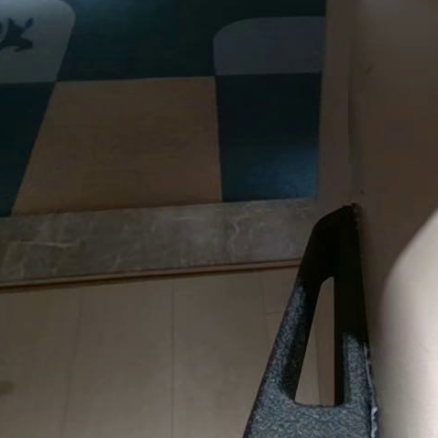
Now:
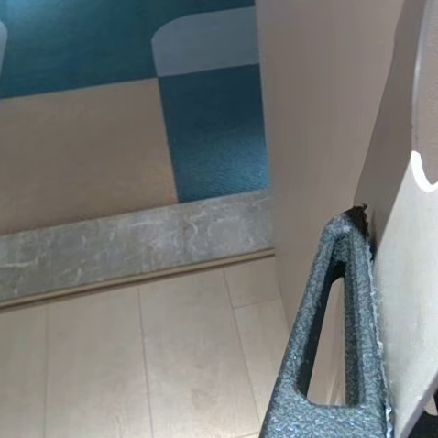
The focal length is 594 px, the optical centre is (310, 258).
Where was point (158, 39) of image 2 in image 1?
[220, 39]
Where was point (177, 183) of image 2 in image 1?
[223, 182]
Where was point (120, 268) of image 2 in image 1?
[158, 259]
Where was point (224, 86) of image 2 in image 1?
[280, 91]
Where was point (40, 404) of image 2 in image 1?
[65, 385]
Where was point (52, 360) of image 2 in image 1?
[81, 343]
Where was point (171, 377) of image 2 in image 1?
[196, 376]
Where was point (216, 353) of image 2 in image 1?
[244, 356]
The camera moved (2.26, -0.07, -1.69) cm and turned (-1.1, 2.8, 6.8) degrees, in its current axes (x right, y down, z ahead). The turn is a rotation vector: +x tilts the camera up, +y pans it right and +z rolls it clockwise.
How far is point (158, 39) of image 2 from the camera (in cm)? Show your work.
Match in image 1: (220, 39)
Lens distortion: small
Without the rotation = (220, 39) rotated by (1.1, -2.8, -6.8) degrees = (163, 38)
Shift in x = 163 - 158 = 5 px, too small to triangulate
Depth ~ 226.7 cm
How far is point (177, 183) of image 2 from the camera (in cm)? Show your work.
Match in image 1: (223, 182)
Lens distortion: small
Without the rotation = (223, 182) rotated by (1.1, -2.8, -6.8) degrees = (184, 182)
Shift in x = 184 - 177 = 7 px, too small to triangulate
Depth ~ 163.2 cm
